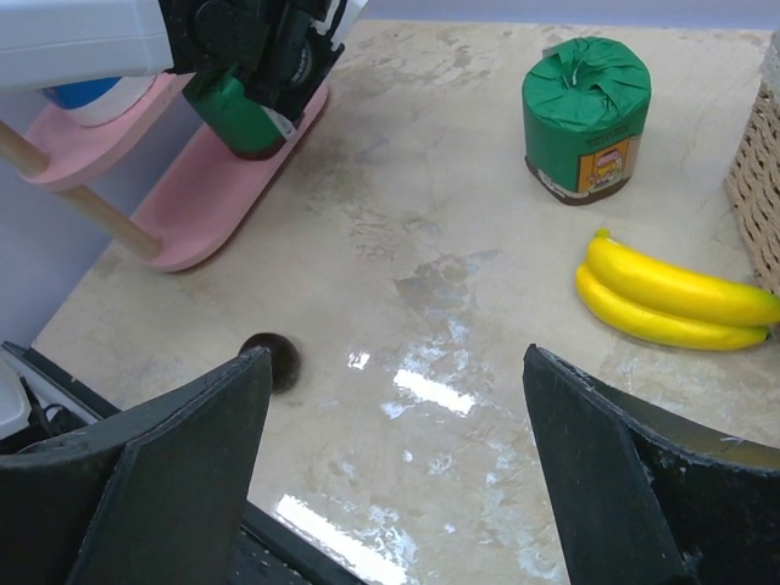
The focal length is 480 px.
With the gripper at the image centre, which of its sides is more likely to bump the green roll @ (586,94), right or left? right
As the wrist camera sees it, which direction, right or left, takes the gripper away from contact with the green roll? left
